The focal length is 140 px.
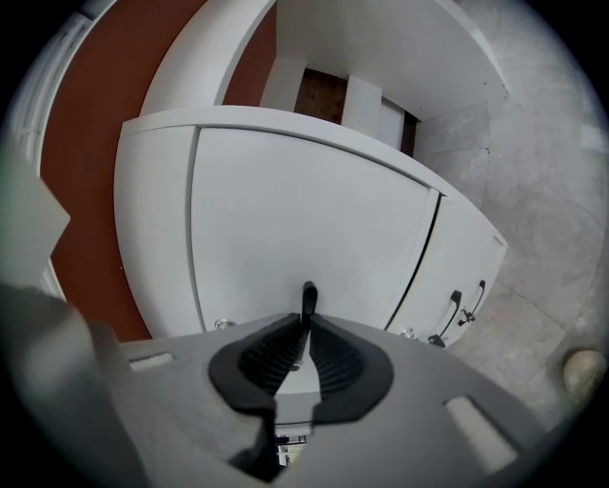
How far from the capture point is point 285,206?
0.113 metres

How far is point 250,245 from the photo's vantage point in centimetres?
11.6

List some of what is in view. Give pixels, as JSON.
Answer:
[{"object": "white drawer", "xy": [315, 210]}]

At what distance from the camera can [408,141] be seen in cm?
58.8

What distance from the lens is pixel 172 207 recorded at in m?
0.100

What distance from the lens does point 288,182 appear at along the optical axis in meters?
0.110
